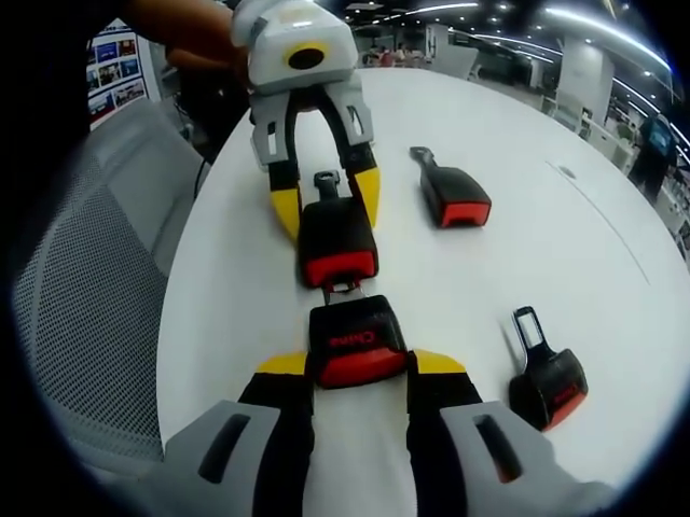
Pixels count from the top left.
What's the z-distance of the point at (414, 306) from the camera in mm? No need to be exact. 154 mm
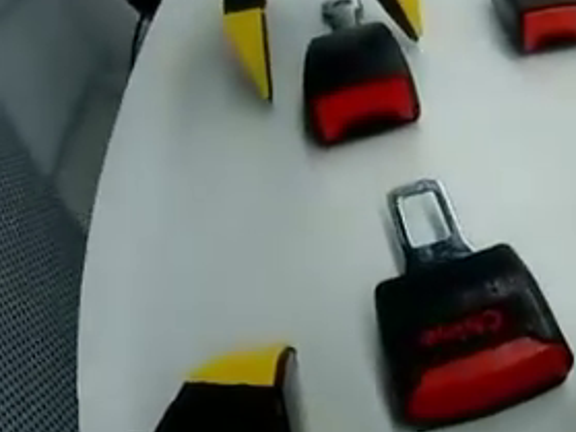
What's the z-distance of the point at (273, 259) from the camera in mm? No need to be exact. 182 mm
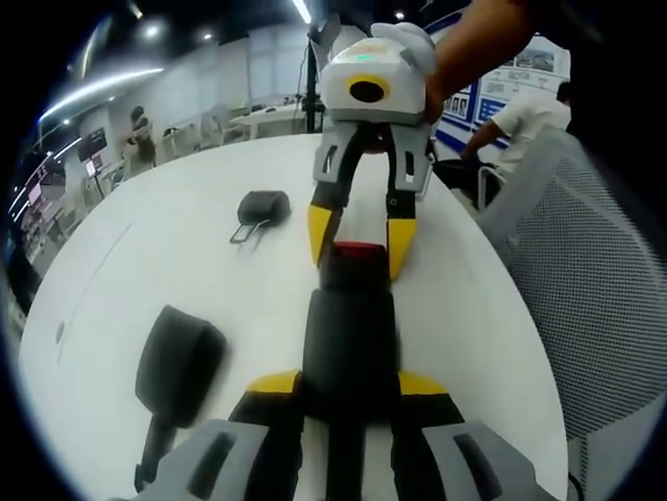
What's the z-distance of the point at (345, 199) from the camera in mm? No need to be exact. 186 mm
